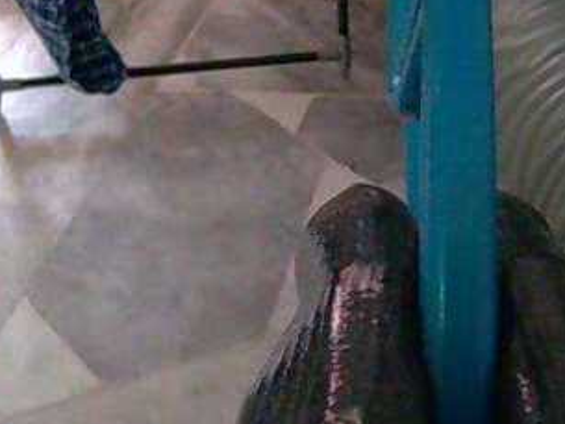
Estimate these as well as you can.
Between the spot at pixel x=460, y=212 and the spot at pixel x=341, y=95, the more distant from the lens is the spot at pixel x=341, y=95.
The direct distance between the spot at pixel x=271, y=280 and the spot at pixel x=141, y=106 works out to 35.2 cm.
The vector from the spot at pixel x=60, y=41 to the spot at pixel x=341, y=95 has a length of 58.8 cm.
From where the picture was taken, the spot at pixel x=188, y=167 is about 101.5 cm away.
